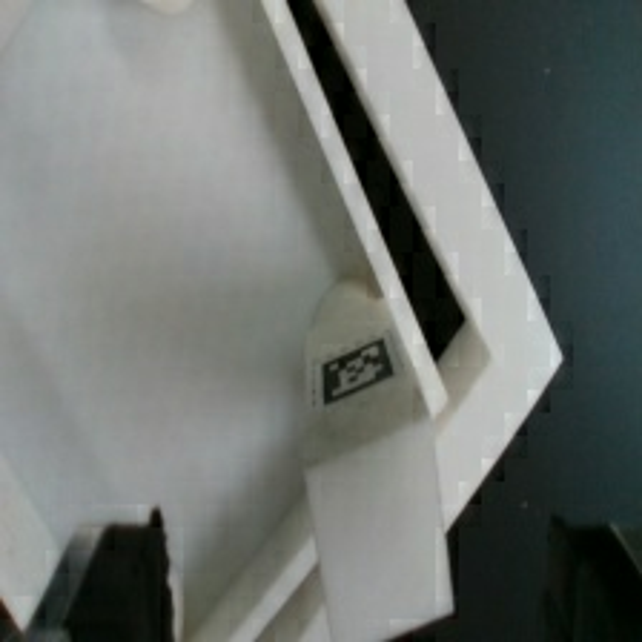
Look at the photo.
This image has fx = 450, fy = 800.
Question: depth from camera for the spot at pixel x=325, y=313
(Unit: centimetres)
Answer: 17.7

Question: What's the camera's distance to the spot at pixel x=583, y=47? (Unit: centimetres)
Answer: 18.3

Question: Give the depth of the spot at pixel x=336, y=299 relative to the camera. (Unit: centimetres)
Answer: 18.2

Question: Who's closer to the camera, the spot at pixel x=273, y=588 or the spot at pixel x=374, y=500?
Answer: spot at pixel x=374, y=500

Question: Could you tell me how far apart the spot at pixel x=273, y=588 and the spot at pixel x=204, y=419 really are? (Unit: centimetres)
Answer: 5.0

